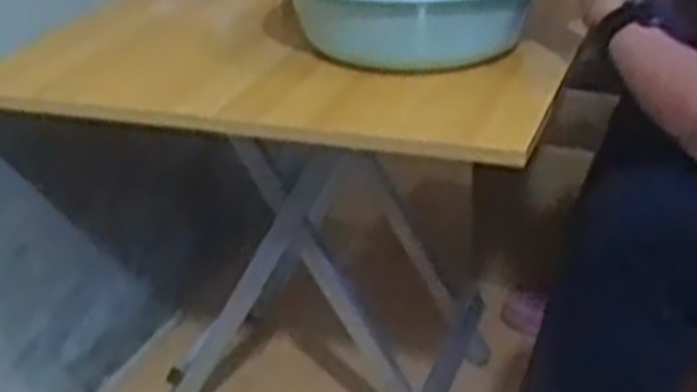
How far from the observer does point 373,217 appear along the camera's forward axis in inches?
60.96

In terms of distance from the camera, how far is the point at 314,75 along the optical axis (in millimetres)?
1103

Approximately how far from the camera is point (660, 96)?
102.7cm

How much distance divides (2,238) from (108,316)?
25.1cm

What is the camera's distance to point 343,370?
61.73 inches

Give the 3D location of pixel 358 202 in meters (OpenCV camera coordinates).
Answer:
(0.013, 0.009, 1.530)

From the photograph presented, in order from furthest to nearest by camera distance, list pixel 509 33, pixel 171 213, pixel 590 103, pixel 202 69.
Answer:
pixel 590 103 → pixel 171 213 → pixel 202 69 → pixel 509 33

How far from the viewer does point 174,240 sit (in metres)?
1.607

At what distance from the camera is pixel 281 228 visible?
4.563ft

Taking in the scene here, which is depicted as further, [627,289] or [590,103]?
[590,103]

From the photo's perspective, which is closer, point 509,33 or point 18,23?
point 509,33

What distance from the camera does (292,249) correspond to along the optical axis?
4.628 ft

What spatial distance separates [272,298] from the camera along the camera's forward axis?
1543mm

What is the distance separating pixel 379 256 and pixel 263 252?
0.245m

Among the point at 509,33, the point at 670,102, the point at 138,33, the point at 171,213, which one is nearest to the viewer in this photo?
the point at 670,102

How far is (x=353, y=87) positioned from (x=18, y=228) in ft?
1.519

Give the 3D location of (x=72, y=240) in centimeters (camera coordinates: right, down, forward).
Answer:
(-34.8, 5.6, 141.3)

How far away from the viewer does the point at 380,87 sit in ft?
3.657

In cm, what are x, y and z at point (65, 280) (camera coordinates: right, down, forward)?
(-35.9, 10.7, 142.0)

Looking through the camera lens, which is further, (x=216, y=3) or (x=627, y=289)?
(x=216, y=3)

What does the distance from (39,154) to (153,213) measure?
19.3 cm

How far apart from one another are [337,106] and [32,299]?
1.638 feet

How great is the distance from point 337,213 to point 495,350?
0.989 ft
